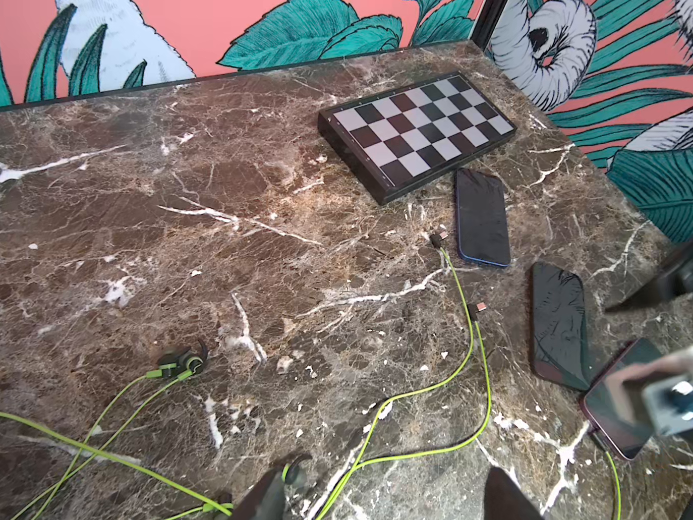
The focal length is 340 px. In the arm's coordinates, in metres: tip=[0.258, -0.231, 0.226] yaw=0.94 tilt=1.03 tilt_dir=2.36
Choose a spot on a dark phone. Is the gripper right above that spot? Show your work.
Dark phone: at (479, 190)
Where the gripper would land: (317, 503)
Gap right in the image ≈ 0.191 m
Gap up in the image ≈ 0.357 m
Image right, in the arm's axes = (cos(yaw), sin(yaw)) = (cos(0.94), sin(0.94)) = (0.590, 0.808)
Image up, in the arm's axes = (-sin(yaw), cos(yaw)) = (-0.808, 0.590)
Move = gap right * image right + gap up * image up = 0.191 * (0.590, 0.808) + 0.357 * (-0.808, 0.590) = (-0.176, 0.365) m
Target = tip + move = (0.258, -0.231) + (-0.176, 0.365) = (0.082, 0.134) m
Distance to move = sqrt((-0.176)^2 + 0.365^2) = 0.405 m
Lined up (within 0.02 m)? 0.405 >= 0.02, so no
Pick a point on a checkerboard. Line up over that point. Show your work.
Checkerboard: at (409, 133)
Where the gripper would land: (317, 503)
Gap right in the image ≈ 0.081 m
Gap up in the image ≈ 0.407 m
Image right, in the arm's axes = (cos(yaw), sin(yaw)) = (cos(0.94), sin(0.94)) = (0.590, 0.808)
Image up, in the arm's axes = (-sin(yaw), cos(yaw)) = (-0.808, 0.590)
Move = gap right * image right + gap up * image up = 0.081 * (0.590, 0.808) + 0.407 * (-0.808, 0.590) = (-0.281, 0.306) m
Target = tip + move = (0.258, -0.231) + (-0.281, 0.306) = (-0.023, 0.075) m
Distance to move = sqrt((-0.281)^2 + 0.306^2) = 0.415 m
Lined up to begin with (within 0.02 m)? 0.415 >= 0.02, so no
